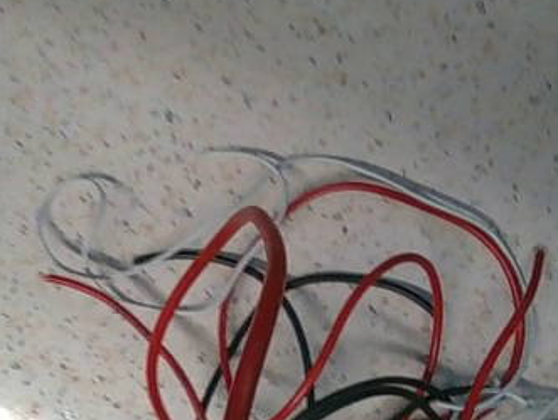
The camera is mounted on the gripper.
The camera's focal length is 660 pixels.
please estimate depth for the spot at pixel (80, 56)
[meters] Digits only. 0.267
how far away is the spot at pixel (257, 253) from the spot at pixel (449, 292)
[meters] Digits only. 0.074
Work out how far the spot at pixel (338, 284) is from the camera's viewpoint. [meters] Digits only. 0.255
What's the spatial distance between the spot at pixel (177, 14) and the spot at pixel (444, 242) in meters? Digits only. 0.136
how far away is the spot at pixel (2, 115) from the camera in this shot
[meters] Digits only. 0.267
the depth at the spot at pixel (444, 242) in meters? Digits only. 0.254
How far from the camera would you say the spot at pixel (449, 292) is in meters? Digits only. 0.252
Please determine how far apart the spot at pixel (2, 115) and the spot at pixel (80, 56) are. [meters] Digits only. 0.040
